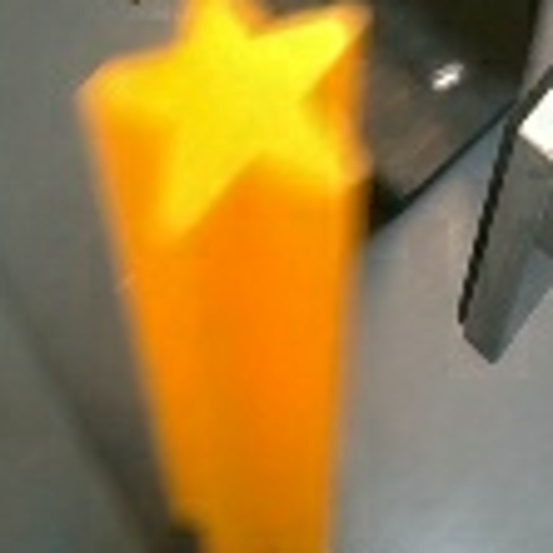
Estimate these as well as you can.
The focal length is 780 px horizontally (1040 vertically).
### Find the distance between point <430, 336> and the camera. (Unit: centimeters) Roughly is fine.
About 30 cm

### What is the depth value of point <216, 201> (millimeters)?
About 135 mm

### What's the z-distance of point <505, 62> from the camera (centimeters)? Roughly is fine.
About 34 cm

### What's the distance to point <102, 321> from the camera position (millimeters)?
About 303 mm

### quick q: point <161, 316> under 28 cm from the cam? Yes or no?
Yes

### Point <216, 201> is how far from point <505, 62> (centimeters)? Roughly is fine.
About 24 cm

